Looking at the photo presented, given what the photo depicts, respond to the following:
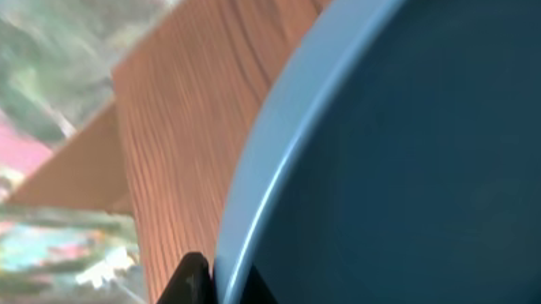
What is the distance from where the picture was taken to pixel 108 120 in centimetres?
64.2

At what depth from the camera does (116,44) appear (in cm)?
51.4

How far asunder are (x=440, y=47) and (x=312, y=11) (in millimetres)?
247

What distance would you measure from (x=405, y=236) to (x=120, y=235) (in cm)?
101.5

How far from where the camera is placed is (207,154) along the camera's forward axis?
0.397 m

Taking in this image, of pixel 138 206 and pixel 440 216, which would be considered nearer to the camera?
pixel 440 216

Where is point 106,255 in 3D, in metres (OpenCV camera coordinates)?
(-0.436, 0.276, 1.155)

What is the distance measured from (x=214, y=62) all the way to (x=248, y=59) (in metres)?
0.042

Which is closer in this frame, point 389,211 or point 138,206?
point 389,211

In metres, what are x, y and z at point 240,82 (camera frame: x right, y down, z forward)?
(-0.027, -0.062, 0.389)

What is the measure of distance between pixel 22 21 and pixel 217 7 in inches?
8.47

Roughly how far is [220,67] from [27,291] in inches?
45.58

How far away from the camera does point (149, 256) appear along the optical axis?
417 mm

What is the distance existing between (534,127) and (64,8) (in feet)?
1.470

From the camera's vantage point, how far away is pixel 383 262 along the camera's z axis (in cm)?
14.7

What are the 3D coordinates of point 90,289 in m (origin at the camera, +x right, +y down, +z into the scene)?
(-0.575, 0.440, 1.385)

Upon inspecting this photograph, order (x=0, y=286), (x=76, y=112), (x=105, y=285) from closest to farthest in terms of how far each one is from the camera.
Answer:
(x=76, y=112)
(x=0, y=286)
(x=105, y=285)

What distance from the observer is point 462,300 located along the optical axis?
0.539 ft

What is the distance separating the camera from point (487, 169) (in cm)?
15.1

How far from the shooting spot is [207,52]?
0.424 m

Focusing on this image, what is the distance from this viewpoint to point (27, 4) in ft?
1.398

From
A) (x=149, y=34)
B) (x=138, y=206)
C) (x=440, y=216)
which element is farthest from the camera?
(x=149, y=34)

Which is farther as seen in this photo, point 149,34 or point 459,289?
point 149,34
